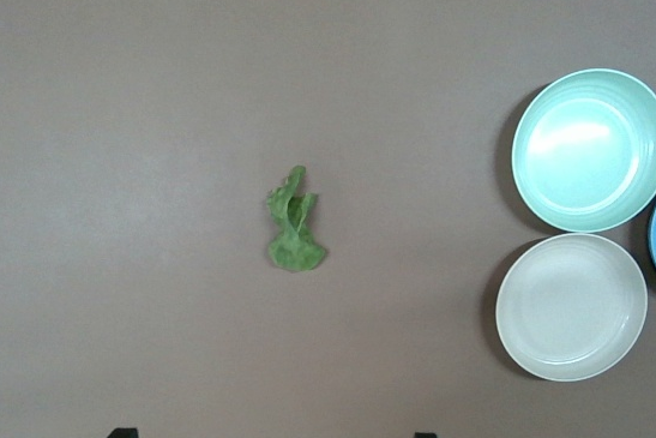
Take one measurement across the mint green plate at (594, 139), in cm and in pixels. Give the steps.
Actual size ≈ 19.7 cm
Opposite edges: (591, 70), (591, 231)
Size in the image = 231 − 70 = 161 px
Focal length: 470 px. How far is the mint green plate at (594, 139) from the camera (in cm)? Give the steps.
Distance from the camera = focal length × actual size / size in the image = 470 × 19.7 / 161 = 57.5 cm
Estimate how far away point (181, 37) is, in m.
0.58
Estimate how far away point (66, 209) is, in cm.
60.7
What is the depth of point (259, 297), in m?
0.62
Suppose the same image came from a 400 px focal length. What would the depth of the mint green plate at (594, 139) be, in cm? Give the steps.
Distance from the camera = focal length × actual size / size in the image = 400 × 19.7 / 161 = 48.9 cm
